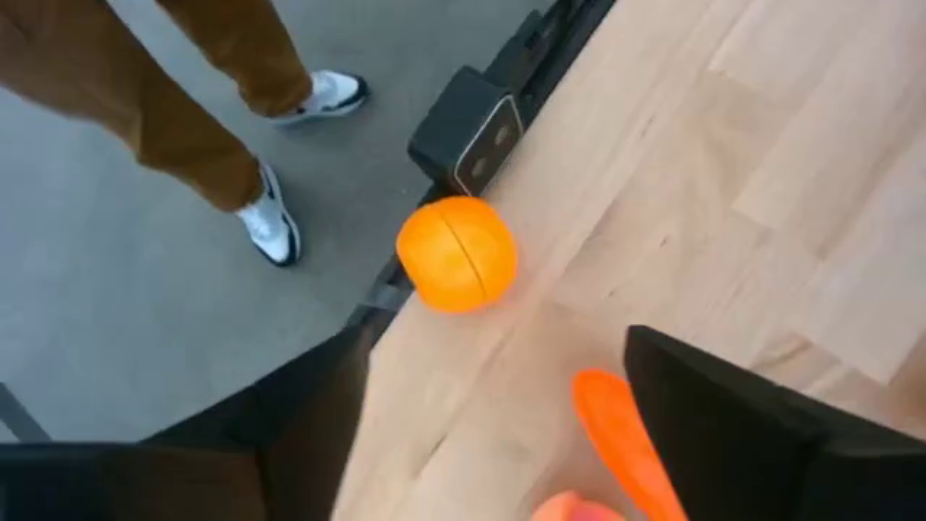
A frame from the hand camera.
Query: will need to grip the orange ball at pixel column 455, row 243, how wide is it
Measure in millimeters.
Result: 48 millimeters
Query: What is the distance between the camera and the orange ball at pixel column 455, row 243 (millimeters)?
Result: 196 millimeters
